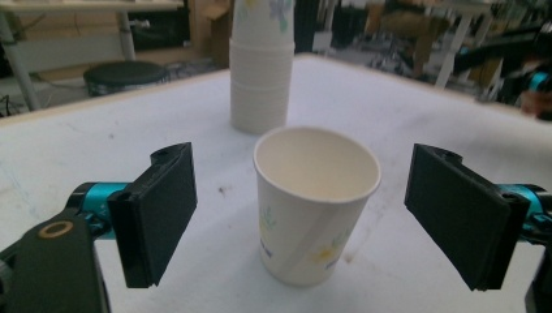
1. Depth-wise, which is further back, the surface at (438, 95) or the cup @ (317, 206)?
My answer is the surface at (438, 95).
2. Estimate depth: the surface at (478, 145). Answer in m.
About 0.376 m from the camera.
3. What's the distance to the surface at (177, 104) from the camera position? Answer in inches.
Approximately 15.6 in.
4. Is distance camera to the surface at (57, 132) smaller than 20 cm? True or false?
false
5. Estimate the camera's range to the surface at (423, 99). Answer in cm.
51.6 cm or so.
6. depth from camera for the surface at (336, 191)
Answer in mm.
About 180 mm.
